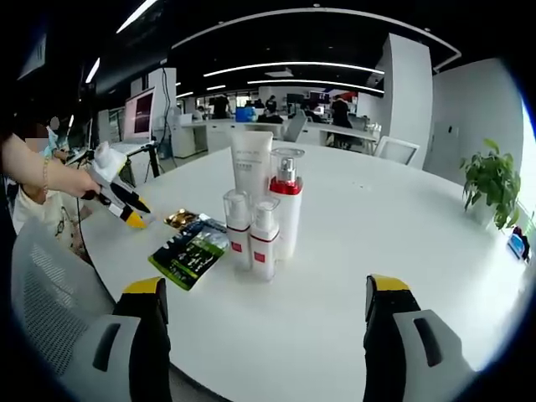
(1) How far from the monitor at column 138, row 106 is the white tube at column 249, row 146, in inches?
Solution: ~29.9 in
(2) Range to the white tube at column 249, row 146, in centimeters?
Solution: Estimated at 21.5 cm.
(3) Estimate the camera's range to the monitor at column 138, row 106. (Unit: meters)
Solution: Roughly 0.572 m.
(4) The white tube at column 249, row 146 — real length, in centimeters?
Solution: It's about 8.9 cm long.
